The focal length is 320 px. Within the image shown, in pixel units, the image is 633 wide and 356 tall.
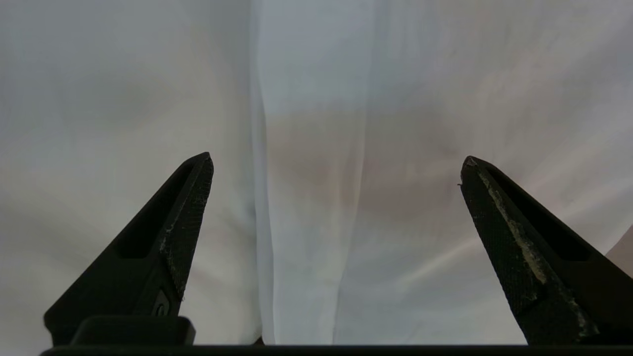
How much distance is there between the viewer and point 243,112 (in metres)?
0.189

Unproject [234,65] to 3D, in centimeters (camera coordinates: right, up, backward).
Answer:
(-4.6, 6.4, -17.6)

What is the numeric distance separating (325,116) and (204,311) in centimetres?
15.7

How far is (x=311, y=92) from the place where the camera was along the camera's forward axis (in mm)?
174

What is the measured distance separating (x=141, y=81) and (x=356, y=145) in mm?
111

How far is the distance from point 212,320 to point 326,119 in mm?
161

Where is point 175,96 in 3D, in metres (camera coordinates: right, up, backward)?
(-0.074, 0.044, -0.166)

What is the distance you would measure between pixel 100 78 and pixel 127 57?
1.5 centimetres

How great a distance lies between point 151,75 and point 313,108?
0.082m

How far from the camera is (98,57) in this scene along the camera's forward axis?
0.135m

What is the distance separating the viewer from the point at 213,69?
6.81 inches

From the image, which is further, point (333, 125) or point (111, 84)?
point (333, 125)

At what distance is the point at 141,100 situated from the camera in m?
0.153

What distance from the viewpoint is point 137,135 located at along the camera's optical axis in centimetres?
15.6

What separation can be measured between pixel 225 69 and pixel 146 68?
40 mm

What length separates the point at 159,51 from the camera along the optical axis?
0.154 meters

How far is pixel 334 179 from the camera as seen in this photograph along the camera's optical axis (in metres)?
0.171

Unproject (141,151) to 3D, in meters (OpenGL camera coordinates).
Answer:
(-0.088, 0.015, -0.159)

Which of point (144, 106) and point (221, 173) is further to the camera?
point (221, 173)

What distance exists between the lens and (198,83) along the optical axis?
0.172 meters
